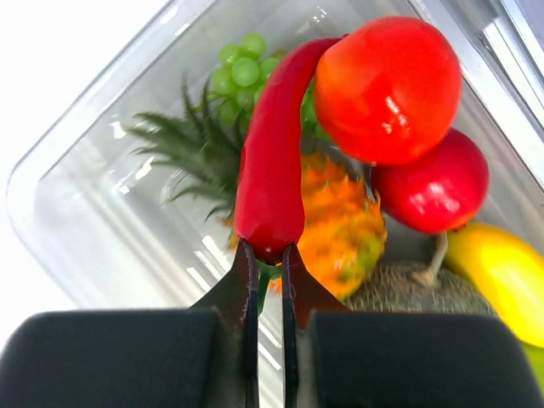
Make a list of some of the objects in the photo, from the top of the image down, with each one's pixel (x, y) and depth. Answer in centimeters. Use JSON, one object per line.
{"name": "green fruit", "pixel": [253, 44], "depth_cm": 23.4}
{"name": "green fruit", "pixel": [229, 53], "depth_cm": 23.7}
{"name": "green fruit", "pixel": [269, 64], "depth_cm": 23.2}
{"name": "green grape bunch", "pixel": [244, 71], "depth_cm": 22.8}
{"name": "green fruit", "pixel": [245, 71], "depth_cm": 22.8}
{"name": "green fruit", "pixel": [222, 80], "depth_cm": 23.6}
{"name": "red tomato", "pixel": [389, 91], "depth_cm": 14.5}
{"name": "green fruit", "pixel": [245, 97], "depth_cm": 23.8}
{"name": "green fruit", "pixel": [229, 110], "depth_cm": 24.6}
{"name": "green fruit", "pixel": [246, 119], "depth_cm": 24.2}
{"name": "green fruit", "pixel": [320, 133], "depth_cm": 24.7}
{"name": "red tomato", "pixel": [443, 189], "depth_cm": 21.3}
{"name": "clear plastic bin", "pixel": [93, 212], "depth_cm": 31.6}
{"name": "orange pineapple", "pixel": [343, 238], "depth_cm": 19.6}
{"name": "yellow banana", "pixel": [504, 268], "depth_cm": 23.4}

